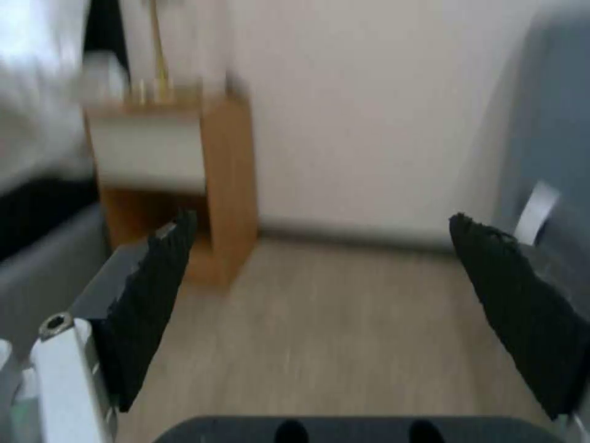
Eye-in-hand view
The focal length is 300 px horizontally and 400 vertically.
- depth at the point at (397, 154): 0.986 m
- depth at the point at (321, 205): 1.103 m
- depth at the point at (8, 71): 0.639 m
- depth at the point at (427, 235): 1.035 m
